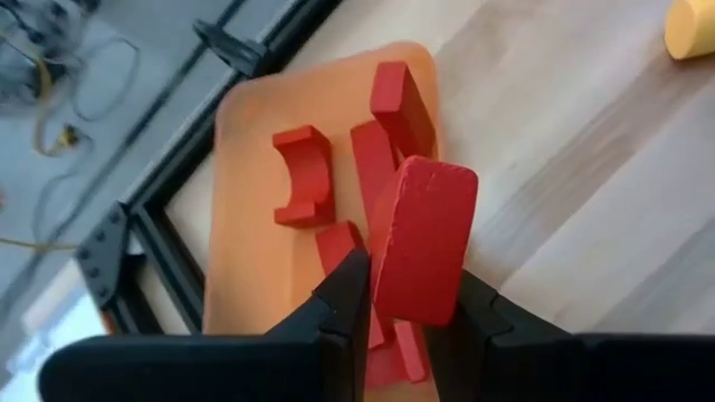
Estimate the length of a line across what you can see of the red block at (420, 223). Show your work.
True size ≈ 3.1 cm
Edges: (401, 319), (433, 161)
Size in the image = √((433 - 401)² + (319 - 161)²) = 161 px
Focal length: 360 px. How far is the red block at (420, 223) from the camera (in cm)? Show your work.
Depth = focal length × true size / size in the image = 360 × 3.1 / 161 = 6.9 cm
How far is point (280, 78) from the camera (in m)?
0.20
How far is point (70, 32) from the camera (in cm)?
212.3
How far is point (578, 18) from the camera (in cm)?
21.4
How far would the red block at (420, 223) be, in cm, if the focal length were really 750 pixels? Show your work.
Depth = focal length × true size / size in the image = 750 × 3.1 / 161 = 14.4 cm
